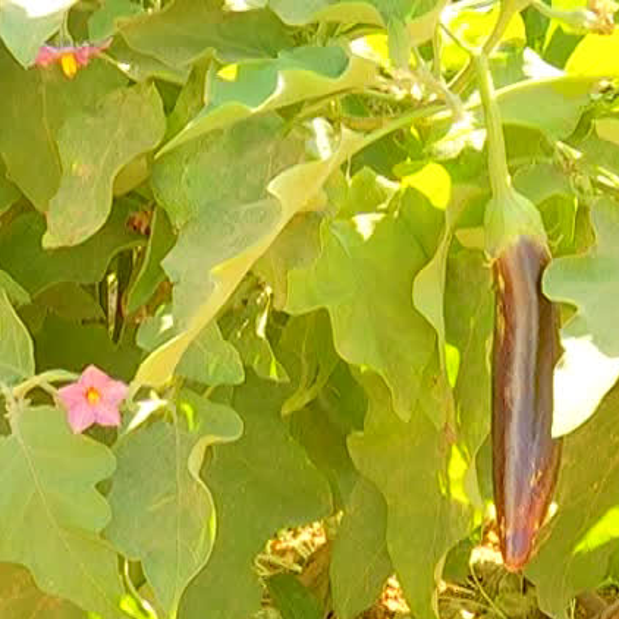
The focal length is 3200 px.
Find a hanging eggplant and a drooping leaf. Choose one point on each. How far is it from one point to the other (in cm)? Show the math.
Hanging eggplant: pixel (519, 354), depth ≈ 170.7 cm
Drooping leaf: pixel (247, 519), depth ≈ 210.6 cm
Gap across the image ≈ 21.2 cm
Depth gap = 210.6 − 170.7 = 39.9 cm
Total distance = √(gap across the image² + depth gap²) = √(21.2² + 39.9²) = 45.2 cm
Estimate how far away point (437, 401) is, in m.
1.93
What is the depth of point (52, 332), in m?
2.22
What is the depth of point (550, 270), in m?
1.68
